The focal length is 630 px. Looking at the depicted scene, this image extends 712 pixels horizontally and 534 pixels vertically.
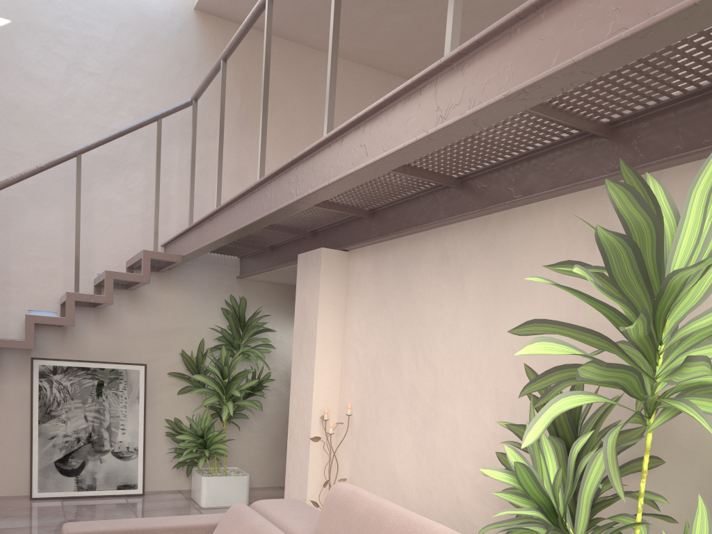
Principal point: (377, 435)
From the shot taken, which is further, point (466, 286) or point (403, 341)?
point (403, 341)

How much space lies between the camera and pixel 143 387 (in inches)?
220

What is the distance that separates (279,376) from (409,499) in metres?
3.32

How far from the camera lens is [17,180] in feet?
14.0

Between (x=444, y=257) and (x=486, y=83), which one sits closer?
(x=486, y=83)

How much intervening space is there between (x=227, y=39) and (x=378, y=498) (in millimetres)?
5467

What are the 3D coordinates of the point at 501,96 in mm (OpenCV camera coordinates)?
(312, -850, 1583)

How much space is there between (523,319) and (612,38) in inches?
53.0

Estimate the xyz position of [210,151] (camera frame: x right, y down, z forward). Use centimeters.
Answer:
(-151, -256, 570)

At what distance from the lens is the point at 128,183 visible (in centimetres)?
542

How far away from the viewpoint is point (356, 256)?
153 inches

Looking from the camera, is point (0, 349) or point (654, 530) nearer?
point (654, 530)

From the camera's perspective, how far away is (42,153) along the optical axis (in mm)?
5081

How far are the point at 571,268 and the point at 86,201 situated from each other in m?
5.18

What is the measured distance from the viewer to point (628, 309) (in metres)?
1.31

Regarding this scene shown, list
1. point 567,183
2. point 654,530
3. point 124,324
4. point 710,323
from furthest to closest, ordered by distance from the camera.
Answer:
point 124,324
point 567,183
point 654,530
point 710,323

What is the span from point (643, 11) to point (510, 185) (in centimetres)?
139

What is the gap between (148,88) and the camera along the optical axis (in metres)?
5.38

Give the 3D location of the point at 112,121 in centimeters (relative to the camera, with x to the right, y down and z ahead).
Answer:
(-222, -264, 529)

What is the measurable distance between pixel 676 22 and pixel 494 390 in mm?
1659

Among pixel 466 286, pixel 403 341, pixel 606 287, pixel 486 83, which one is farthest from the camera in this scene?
pixel 403 341

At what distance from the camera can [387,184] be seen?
123 inches

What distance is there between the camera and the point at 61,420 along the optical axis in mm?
5286
